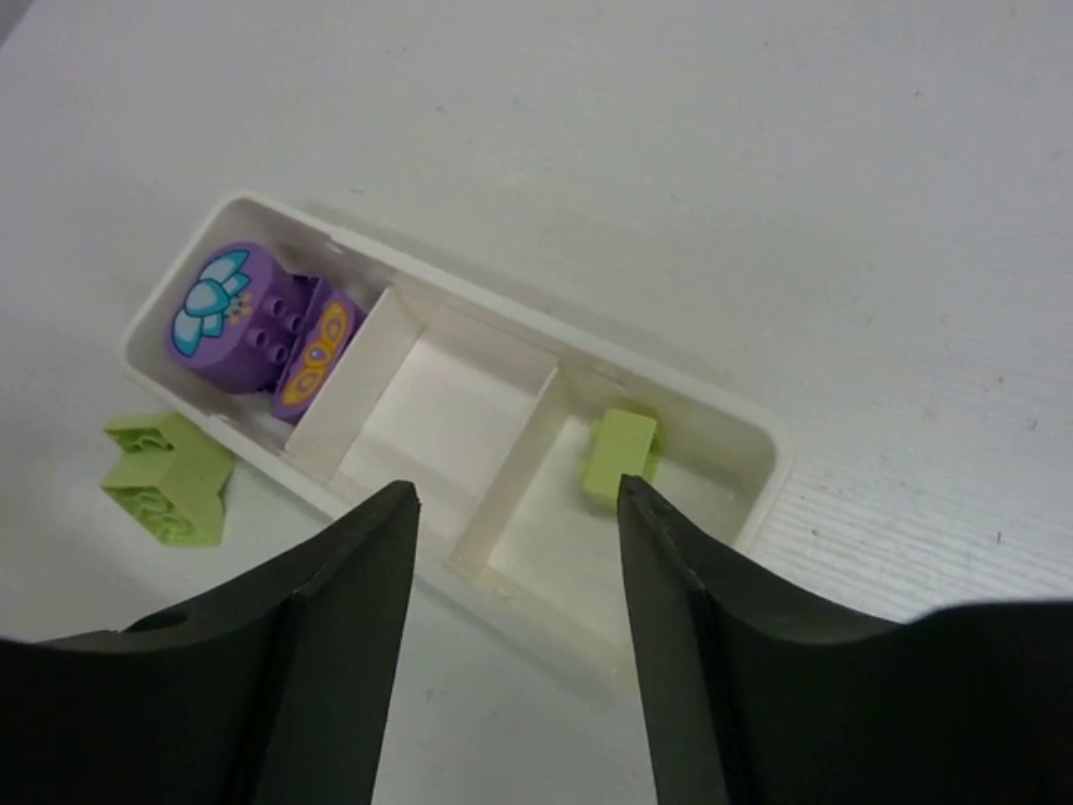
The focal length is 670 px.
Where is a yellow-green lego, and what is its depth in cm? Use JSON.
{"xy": [624, 436], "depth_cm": 23.6}
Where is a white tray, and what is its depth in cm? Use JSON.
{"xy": [466, 394], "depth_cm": 29.7}
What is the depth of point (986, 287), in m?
0.256
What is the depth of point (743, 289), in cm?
28.3
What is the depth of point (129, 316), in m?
0.379
